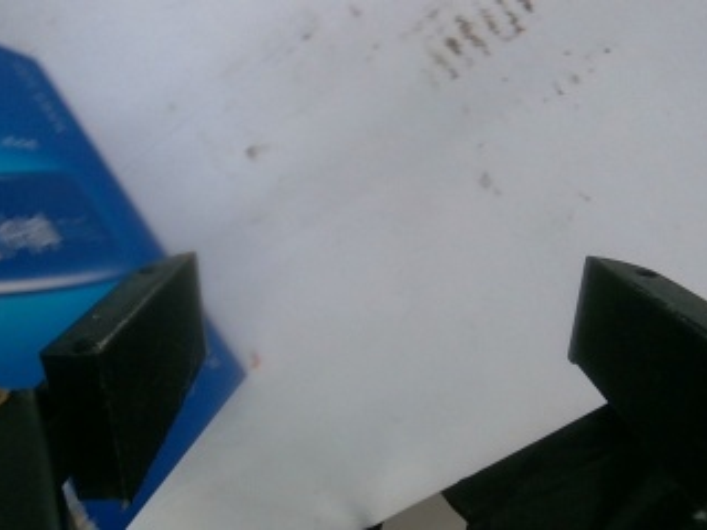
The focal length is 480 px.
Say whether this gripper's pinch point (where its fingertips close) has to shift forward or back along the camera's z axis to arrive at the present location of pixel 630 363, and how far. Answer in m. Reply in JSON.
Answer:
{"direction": "back", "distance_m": 0.028}

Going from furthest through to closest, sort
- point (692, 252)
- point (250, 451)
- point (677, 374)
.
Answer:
point (250, 451) > point (692, 252) > point (677, 374)

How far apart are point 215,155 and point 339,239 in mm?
94

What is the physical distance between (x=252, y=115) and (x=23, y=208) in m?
0.137

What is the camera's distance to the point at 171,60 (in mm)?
292

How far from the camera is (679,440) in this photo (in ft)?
0.245

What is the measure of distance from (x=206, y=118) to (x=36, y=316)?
15.9cm

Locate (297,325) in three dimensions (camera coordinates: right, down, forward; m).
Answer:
(-0.037, 0.040, 0.314)

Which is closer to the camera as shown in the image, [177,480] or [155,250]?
[155,250]

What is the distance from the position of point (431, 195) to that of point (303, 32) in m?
0.124

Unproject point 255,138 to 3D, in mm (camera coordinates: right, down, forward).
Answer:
(-61, -79, 296)

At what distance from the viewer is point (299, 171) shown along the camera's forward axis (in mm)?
297

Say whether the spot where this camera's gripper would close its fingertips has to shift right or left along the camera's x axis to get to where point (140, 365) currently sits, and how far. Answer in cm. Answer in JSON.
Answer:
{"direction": "left", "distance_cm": 4.1}

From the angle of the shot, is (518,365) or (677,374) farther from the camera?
(518,365)

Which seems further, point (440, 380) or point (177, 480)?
point (177, 480)

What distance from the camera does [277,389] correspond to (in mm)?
323

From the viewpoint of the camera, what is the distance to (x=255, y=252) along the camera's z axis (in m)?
0.308

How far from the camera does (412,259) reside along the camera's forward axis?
302 millimetres

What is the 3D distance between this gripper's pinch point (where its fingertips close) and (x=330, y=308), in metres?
0.199

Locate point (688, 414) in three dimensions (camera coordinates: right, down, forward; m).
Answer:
(0.050, 0.022, 0.073)

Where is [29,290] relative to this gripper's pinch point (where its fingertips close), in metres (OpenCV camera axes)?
(-0.141, 0.003, 0.081)

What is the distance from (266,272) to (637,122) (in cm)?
23.9

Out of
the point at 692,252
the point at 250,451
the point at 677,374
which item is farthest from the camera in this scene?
the point at 250,451

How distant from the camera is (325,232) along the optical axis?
30.3 cm

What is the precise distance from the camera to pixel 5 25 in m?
0.295

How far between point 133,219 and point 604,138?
0.943ft

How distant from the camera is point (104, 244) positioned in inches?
10.06
